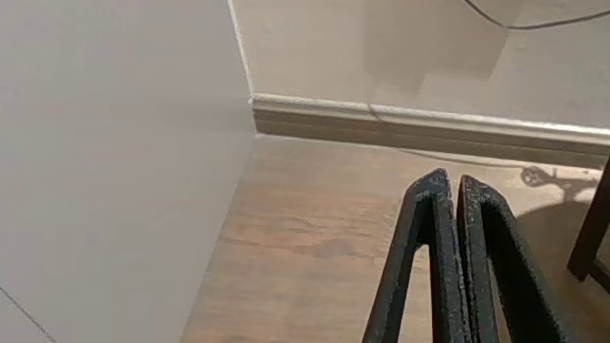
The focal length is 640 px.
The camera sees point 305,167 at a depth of 108 cm.
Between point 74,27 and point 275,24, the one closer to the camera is point 74,27.
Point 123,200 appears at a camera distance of 77 cm.
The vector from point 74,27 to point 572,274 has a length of 72 cm.
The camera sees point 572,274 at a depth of 90 cm.
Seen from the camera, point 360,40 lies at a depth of 92 cm.
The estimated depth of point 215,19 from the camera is 91 cm.
